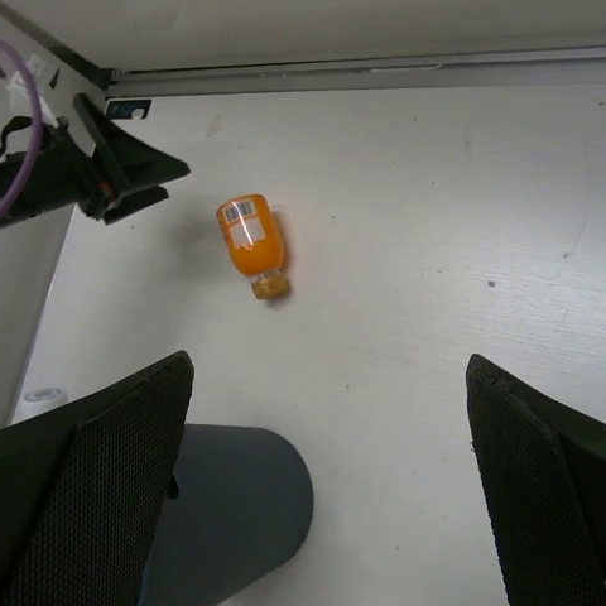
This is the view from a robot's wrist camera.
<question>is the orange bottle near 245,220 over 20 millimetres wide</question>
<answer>yes</answer>
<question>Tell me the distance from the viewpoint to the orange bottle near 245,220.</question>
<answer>The orange bottle near 245,220 sits about 22.4 inches away.</answer>
